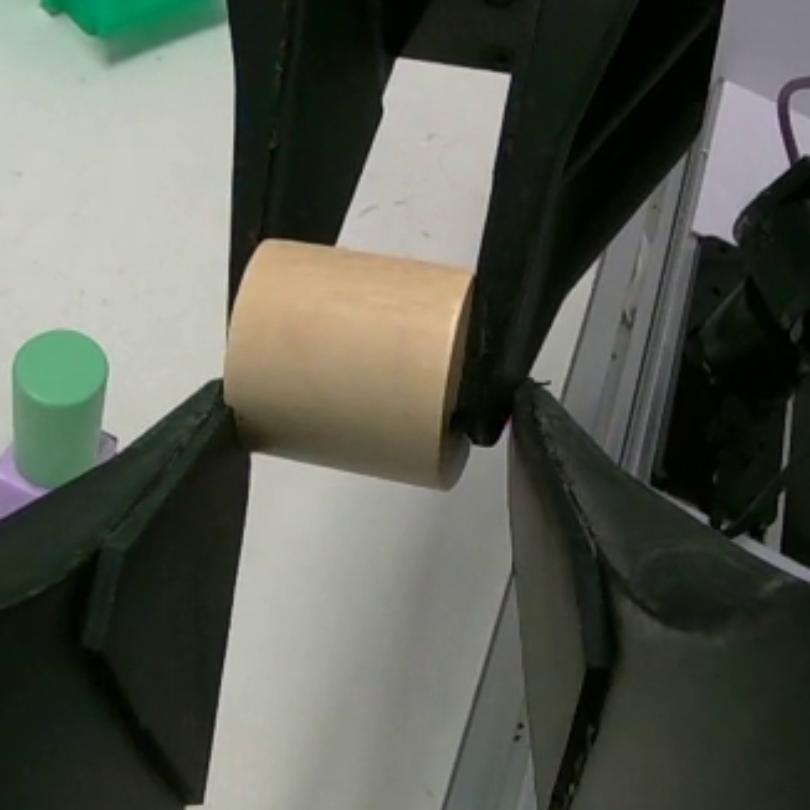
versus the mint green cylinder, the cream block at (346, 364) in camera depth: closer
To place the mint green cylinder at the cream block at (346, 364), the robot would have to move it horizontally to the right in the image.
